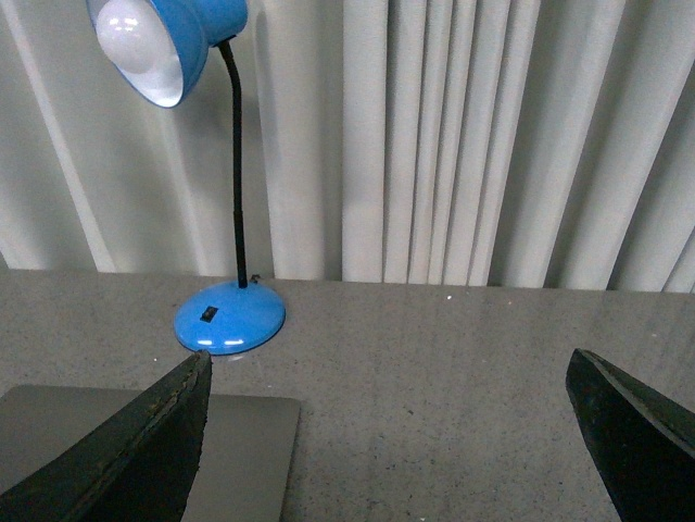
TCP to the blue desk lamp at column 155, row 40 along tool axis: 324 millimeters
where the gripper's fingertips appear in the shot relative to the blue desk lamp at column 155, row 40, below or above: below
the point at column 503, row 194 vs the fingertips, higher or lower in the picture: higher
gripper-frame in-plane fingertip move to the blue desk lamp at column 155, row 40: 168 millimeters to the left, 54 millimeters up
